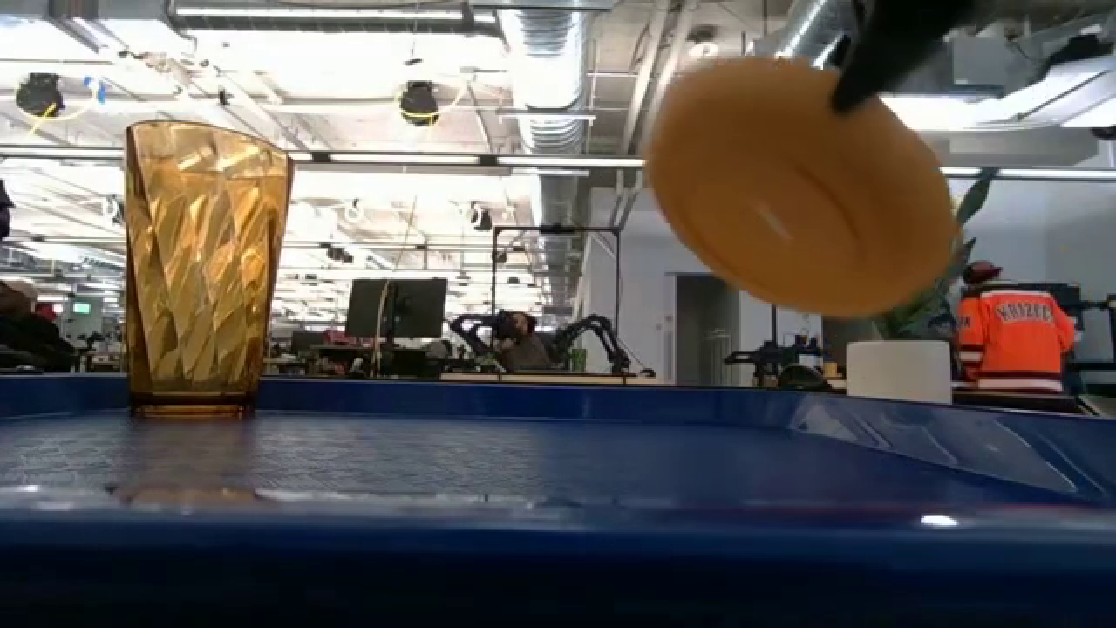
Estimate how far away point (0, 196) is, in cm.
40.7
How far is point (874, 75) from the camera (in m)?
0.316
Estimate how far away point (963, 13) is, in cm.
29.6
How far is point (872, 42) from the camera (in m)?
0.314
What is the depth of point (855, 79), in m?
0.319
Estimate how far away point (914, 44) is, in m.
0.307
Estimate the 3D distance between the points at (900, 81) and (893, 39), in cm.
9.6
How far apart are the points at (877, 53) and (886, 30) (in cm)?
1.2
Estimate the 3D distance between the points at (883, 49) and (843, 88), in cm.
2.6
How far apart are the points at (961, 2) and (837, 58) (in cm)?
11.8
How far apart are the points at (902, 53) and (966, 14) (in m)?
0.033
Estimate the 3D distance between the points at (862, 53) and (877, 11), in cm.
2.2
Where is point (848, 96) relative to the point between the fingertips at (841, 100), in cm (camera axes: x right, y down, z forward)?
0.2, 0.0, -0.5
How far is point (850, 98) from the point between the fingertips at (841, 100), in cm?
0.6
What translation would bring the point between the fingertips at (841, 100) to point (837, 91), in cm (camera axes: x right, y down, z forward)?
-0.4, -0.4, -0.4
